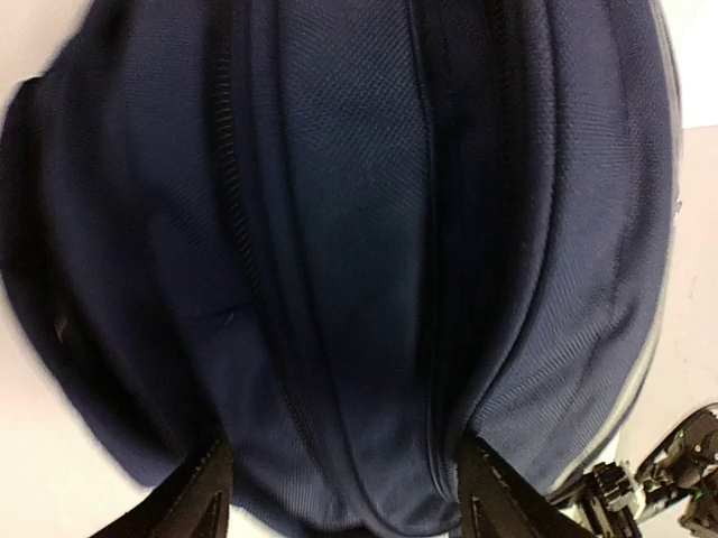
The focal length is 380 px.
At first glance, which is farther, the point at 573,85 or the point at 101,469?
the point at 101,469

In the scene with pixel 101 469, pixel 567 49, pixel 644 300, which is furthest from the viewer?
pixel 101 469

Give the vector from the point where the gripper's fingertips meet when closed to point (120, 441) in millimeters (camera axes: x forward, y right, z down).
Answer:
(7, -76, 7)

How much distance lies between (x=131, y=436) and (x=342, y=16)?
0.130 m

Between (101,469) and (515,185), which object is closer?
(515,185)

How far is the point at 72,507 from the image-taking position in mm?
125

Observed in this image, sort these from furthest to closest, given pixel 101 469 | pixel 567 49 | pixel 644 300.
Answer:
pixel 101 469
pixel 644 300
pixel 567 49

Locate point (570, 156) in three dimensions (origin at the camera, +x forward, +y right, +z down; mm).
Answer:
(69, 46, -22)

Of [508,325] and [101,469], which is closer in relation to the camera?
[508,325]

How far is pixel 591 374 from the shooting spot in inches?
3.68

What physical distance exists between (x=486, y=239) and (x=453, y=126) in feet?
0.081

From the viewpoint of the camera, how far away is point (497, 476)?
0.070m

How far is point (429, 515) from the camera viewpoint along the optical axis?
107mm

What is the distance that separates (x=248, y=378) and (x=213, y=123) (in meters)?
0.060

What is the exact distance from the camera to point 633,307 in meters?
0.088

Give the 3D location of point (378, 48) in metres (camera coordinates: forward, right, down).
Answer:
(0.067, 0.006, -0.042)

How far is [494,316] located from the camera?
7.9 centimetres

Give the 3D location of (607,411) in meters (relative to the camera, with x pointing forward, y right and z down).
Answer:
(0.105, 0.090, 0.052)

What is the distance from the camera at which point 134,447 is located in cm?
10.1

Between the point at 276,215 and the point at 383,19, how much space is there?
0.046m

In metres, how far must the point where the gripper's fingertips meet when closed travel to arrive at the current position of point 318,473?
0.014

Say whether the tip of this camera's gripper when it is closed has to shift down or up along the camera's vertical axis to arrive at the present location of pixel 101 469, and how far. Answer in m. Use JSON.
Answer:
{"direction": "down", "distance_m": 0.047}

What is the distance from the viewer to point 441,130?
7.4 cm

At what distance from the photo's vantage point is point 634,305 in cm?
8.8

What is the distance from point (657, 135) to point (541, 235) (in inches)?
1.87

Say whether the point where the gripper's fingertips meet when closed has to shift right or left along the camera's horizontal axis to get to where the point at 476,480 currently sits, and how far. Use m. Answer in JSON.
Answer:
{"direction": "right", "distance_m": 0.030}

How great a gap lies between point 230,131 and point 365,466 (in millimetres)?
91
